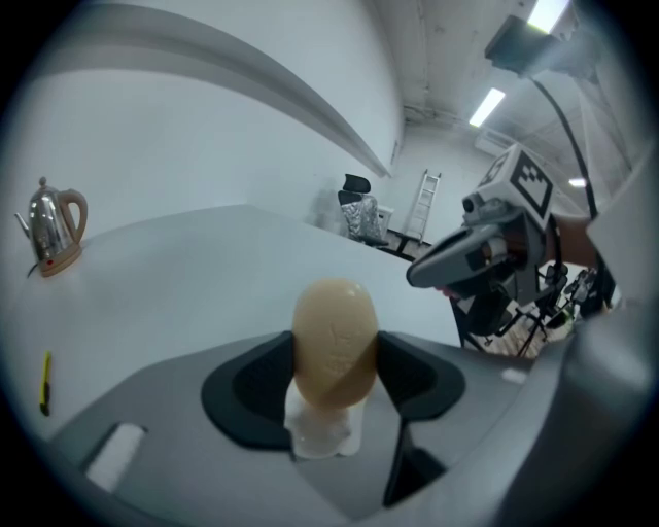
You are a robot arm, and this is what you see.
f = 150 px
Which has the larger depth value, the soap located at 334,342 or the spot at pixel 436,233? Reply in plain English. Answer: It's the spot at pixel 436,233.
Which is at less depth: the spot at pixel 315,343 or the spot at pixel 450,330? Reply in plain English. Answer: Pretty sure it's the spot at pixel 315,343.
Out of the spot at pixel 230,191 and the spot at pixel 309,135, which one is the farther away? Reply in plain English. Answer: The spot at pixel 309,135 is the more distant one.
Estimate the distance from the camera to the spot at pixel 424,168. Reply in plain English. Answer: The spot at pixel 424,168 sits about 2995 mm away.
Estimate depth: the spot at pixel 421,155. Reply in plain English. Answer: The camera is 2947 mm from the spot at pixel 421,155.
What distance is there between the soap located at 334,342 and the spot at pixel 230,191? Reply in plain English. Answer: 838 mm or so.
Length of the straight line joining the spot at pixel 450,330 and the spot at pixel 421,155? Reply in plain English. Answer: Roughly 4188 mm in a straight line.
